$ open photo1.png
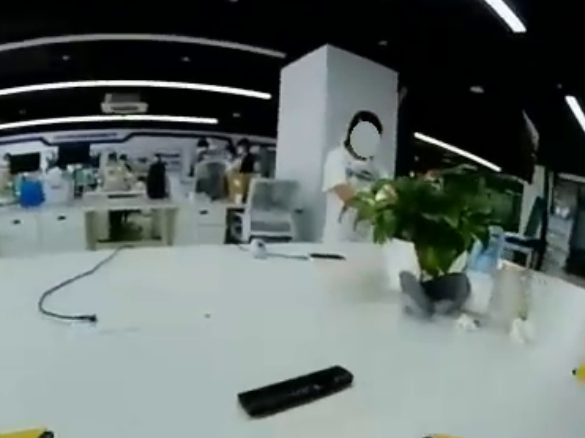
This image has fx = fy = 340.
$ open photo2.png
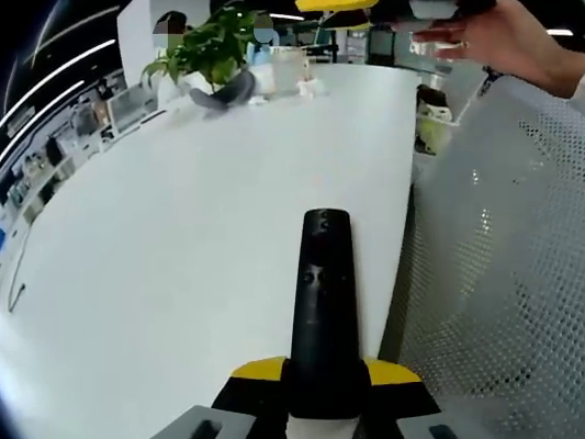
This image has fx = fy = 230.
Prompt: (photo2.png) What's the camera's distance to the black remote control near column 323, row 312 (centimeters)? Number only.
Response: 11

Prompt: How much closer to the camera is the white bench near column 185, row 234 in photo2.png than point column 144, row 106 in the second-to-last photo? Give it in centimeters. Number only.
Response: 459

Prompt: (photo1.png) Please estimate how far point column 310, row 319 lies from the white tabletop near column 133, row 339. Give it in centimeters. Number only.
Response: 31

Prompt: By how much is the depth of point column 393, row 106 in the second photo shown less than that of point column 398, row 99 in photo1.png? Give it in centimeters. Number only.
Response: 317

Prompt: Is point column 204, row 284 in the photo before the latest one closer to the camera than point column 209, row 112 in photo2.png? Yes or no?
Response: no

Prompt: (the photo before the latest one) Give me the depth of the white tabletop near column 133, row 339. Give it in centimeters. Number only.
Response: 44

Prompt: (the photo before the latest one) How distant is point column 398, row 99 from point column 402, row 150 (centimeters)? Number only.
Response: 62

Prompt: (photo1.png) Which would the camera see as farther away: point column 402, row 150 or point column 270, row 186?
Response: point column 402, row 150

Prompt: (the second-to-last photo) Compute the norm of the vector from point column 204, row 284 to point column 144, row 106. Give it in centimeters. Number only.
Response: 502

